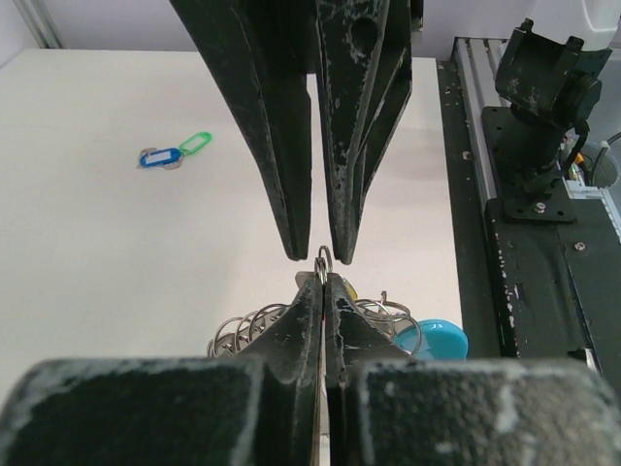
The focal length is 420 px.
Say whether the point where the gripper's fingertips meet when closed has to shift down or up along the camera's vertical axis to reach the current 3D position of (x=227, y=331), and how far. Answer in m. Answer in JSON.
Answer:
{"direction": "down", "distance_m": 0.065}

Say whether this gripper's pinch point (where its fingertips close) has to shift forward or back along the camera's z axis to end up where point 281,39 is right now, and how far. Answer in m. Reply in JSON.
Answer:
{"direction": "back", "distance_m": 0.018}

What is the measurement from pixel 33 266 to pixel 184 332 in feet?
0.599

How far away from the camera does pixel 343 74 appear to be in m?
0.116

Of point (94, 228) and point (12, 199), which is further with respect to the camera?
point (12, 199)

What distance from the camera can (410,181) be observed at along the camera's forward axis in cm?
46.8

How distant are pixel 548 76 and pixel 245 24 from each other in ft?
1.108

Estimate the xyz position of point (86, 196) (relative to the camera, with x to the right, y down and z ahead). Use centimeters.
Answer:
(-25.2, -4.1, 48.3)

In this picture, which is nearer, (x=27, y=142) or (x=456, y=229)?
(x=456, y=229)

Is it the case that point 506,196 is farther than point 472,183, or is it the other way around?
point 472,183

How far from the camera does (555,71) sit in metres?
0.347

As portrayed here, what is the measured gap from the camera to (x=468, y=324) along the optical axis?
1.164 ft

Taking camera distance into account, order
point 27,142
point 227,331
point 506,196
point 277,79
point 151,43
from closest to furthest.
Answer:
point 277,79 → point 227,331 → point 506,196 → point 27,142 → point 151,43

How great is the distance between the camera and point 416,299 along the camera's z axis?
36.7cm

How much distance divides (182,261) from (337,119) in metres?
0.323

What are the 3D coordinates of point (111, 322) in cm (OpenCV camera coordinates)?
(-17.4, 7.9, 37.2)

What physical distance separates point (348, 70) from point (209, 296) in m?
0.304

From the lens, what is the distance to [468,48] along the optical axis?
0.655 metres

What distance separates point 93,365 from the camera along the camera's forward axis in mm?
35

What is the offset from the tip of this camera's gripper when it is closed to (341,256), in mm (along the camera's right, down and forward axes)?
(6, -10, 0)

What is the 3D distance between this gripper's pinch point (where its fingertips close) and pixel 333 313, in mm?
42

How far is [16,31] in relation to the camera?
725mm

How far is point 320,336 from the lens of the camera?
0.311 ft

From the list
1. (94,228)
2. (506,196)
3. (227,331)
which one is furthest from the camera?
(94,228)

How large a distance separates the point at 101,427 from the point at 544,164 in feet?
1.600

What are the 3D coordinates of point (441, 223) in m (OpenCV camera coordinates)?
(0.135, -0.009, 0.423)

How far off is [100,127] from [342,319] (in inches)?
22.67
